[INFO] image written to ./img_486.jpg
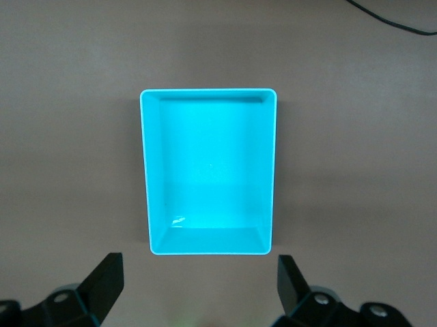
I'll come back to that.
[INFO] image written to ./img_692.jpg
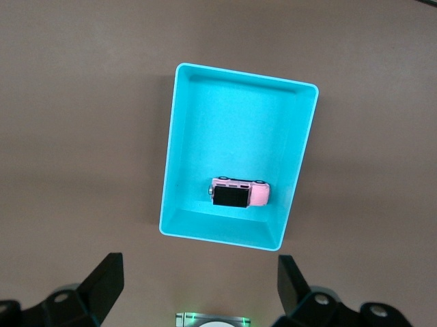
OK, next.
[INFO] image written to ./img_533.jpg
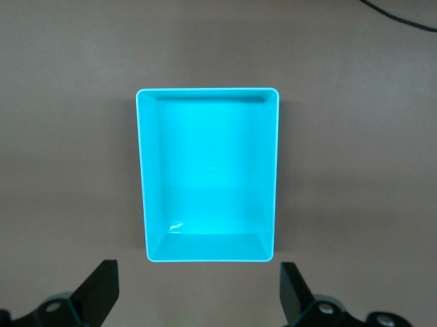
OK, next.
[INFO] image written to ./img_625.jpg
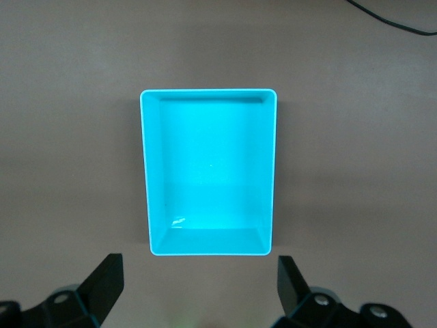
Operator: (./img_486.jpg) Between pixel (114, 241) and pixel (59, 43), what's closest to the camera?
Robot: It's pixel (59, 43).
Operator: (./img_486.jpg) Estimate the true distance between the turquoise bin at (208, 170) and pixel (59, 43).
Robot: My estimate is 39.6cm.
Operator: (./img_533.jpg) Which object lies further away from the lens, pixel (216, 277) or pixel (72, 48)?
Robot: It's pixel (216, 277).
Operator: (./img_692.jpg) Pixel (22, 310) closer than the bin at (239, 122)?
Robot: Yes
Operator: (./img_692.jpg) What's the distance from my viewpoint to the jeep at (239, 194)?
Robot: Looks like 52.6cm.
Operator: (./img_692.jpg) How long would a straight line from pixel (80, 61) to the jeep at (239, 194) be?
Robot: 40.8cm or so.
